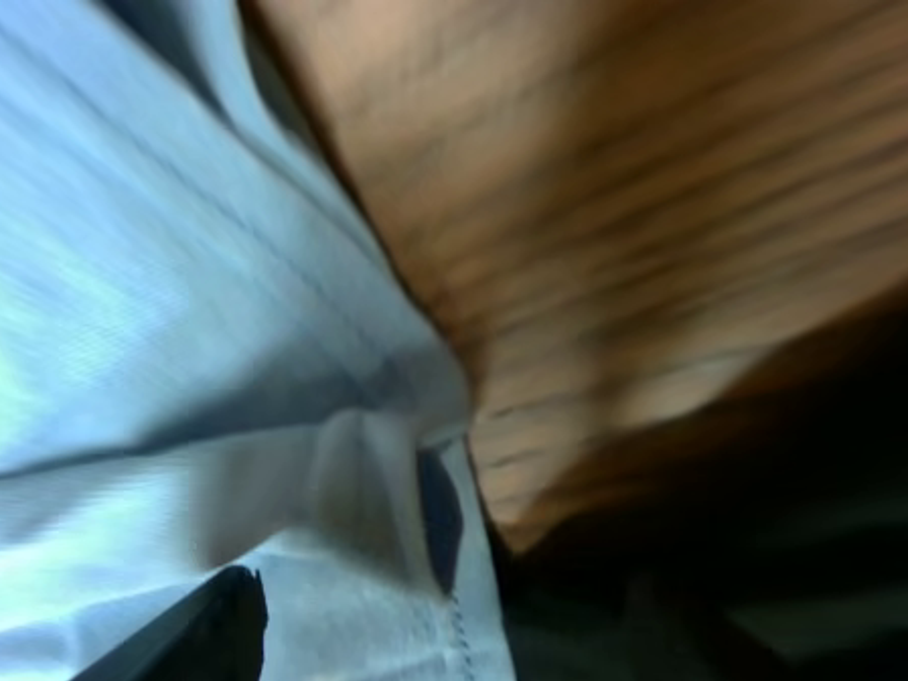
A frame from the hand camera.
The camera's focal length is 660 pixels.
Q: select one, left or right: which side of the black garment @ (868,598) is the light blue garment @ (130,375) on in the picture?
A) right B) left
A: B) left
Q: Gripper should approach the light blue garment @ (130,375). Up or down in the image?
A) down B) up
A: B) up
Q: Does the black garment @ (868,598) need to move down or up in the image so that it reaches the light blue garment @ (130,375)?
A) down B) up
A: B) up
